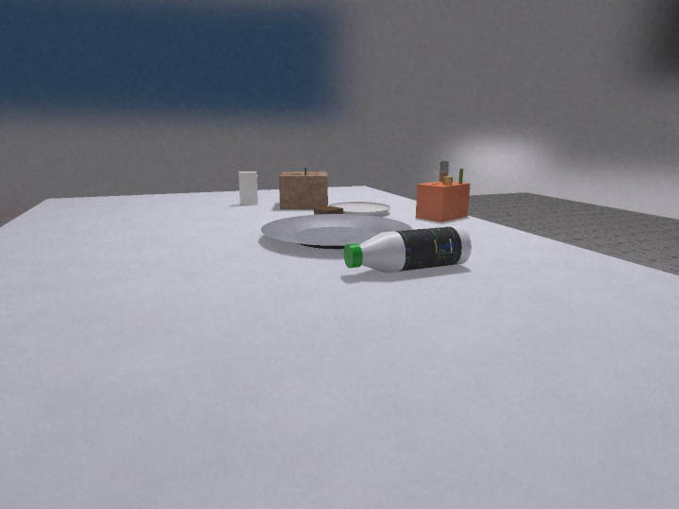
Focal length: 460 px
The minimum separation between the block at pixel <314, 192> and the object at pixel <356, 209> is 0.3 inches.
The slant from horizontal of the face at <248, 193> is 90 deg.
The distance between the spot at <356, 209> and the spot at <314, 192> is 4.1 inches.
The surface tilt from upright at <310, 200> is 0 deg.
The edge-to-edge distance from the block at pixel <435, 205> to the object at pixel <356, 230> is 4.7 inches.
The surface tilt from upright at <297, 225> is 74 deg.
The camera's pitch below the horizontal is 15 deg.
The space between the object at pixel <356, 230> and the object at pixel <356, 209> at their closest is 2.1 inches.
